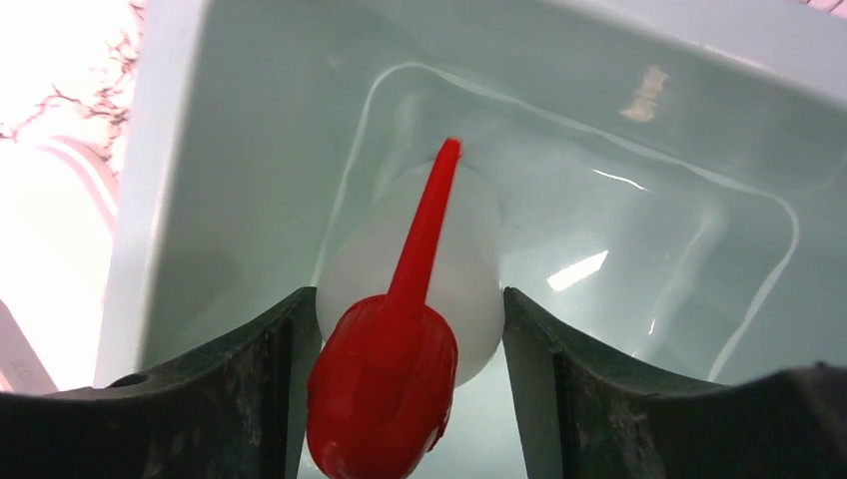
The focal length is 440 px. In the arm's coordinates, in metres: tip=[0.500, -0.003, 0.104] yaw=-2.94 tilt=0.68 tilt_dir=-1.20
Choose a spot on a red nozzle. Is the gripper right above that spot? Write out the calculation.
Red nozzle: pixel (384, 373)
Going straight down, the gripper lands at: (410, 297)
Error right in the picture ≈ 0.004 m
Error up in the picture ≈ 0.003 m
Picture right, in the arm's axes = (cos(yaw), sin(yaw)) = (cos(-2.94), sin(-2.94)) = (-0.980, -0.200)
Picture up, in the arm's axes = (-sin(yaw), cos(yaw)) = (0.200, -0.980)
Move = error right · picture right + error up · picture up = 0.004 · (-0.980, -0.200) + 0.003 · (0.200, -0.980) = (-0.003, -0.004) m
Target = tip + move = (0.500, -0.003) + (-0.003, -0.004) = (0.497, -0.007) m
Length of the move = √((-0.003)² + (-0.004)²) = 0.005 m
Lined up (within 0.02 m)? 0.005 < 0.02, so yes
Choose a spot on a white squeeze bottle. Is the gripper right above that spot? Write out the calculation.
White squeeze bottle: pixel (465, 294)
Going straight down, the gripper lands at: (410, 297)
Error right in the picture ≈ 0.019 m
Error up in the picture ≈ 0.008 m
Picture right, in the arm's axes = (cos(yaw), sin(yaw)) = (cos(-2.94), sin(-2.94)) = (-0.980, -0.200)
Picture up, in the arm's axes = (-sin(yaw), cos(yaw)) = (0.200, -0.980)
Move = error right · picture right + error up · picture up = 0.019 · (-0.980, -0.200) + 0.008 · (0.200, -0.980) = (-0.017, -0.012) m
Target = tip + move = (0.500, -0.003) + (-0.017, -0.012) = (0.483, -0.015) m
Length of the move = √((-0.017)² + (-0.012)²) = 0.021 m
Lined up (within 0.02 m)? 0.021 ≥ 0.02, so no
